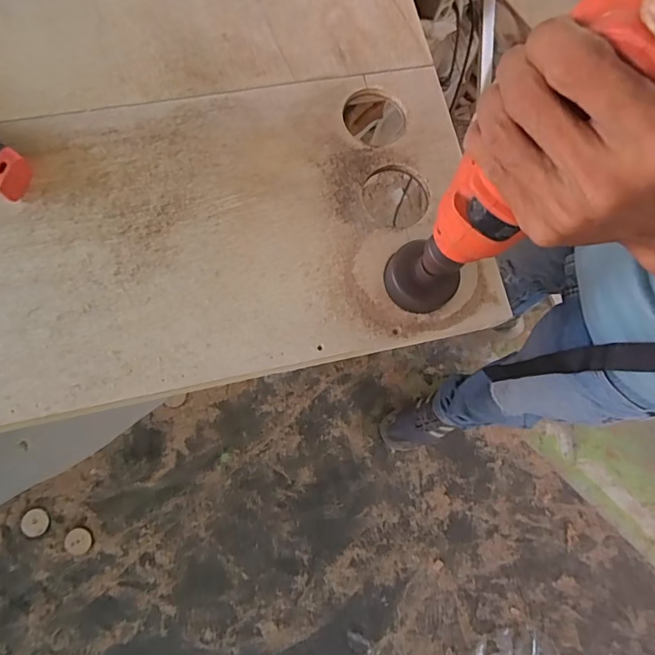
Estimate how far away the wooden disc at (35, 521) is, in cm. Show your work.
Edges: (34, 508), (34, 538)
True size ≈ 6.8 cm
Size in the image = 538 - 508 = 30 px
Focal length ≈ 480 px
Distance = focal length * true size / size in the image = 480 * 6.8 / 30 = 108.8 cm
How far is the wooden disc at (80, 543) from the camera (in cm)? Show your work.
Edges: (64, 541), (93, 541)
True size ≈ 6.6 cm
Size in the image = 93 - 64 = 29 px
Distance = focal length * true size / size in the image = 480 * 6.6 / 29 = 109.2 cm
